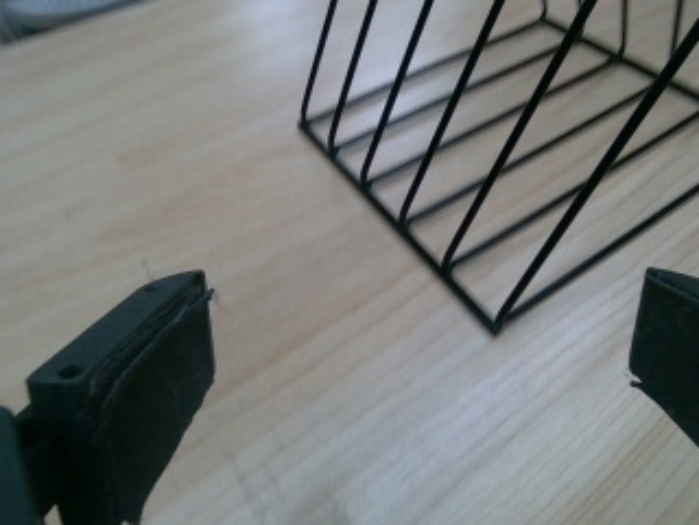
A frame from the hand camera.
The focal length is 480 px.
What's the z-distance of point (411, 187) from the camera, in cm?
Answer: 21.2 centimeters
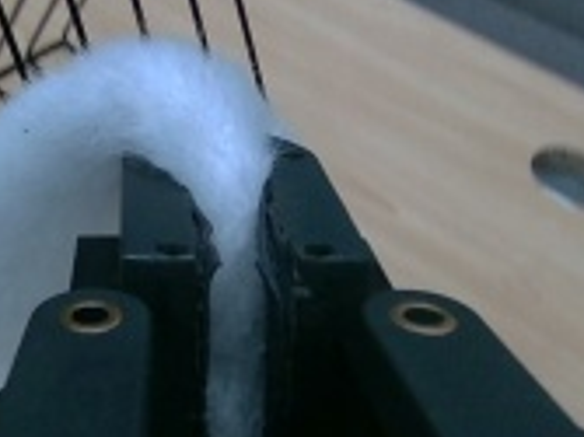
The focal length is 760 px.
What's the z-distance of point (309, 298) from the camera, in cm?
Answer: 8.0 centimeters
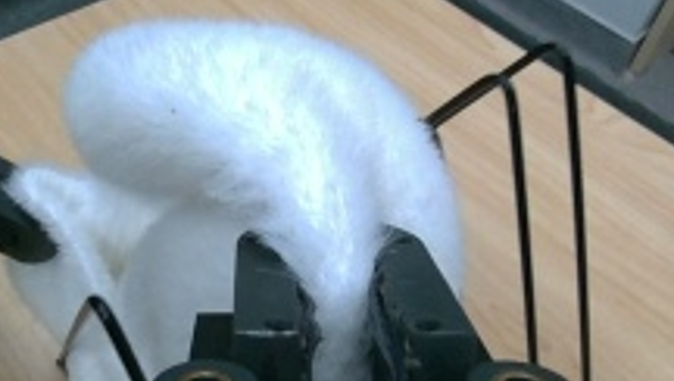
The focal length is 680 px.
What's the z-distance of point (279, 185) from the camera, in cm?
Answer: 11.0 centimeters
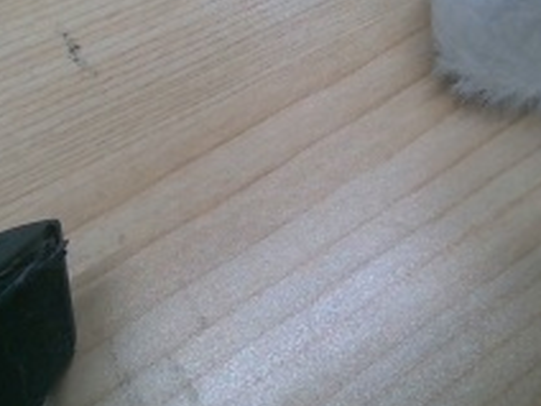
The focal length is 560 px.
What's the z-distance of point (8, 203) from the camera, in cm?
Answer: 11.2 centimeters
